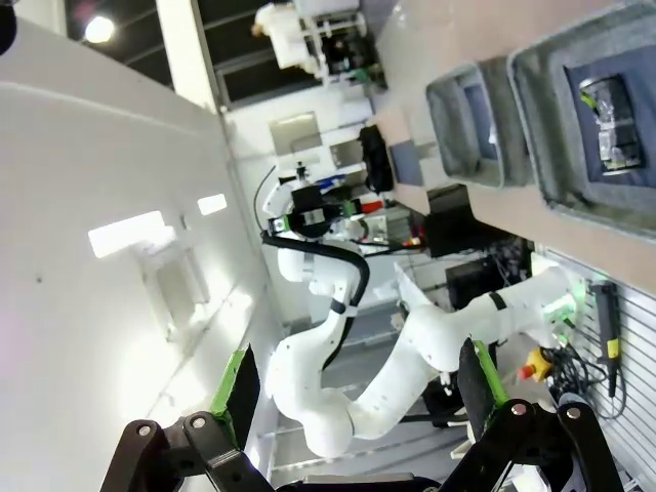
> Compared with the dark crushed can at pixel column 613, row 125, is the point at column 289, row 42 farther from the camera? (Y/N)
Y
> Compared with the point at column 329, row 32, is the point at column 64, row 177 farther from the camera? (Y/N)
N
> Compared with the point at column 234, row 250, is the point at column 162, row 255 farther from the camera? (Y/N)
N
> Compared with the point at column 219, row 198, is the point at column 160, row 382 farther from the camera? (Y/N)
N
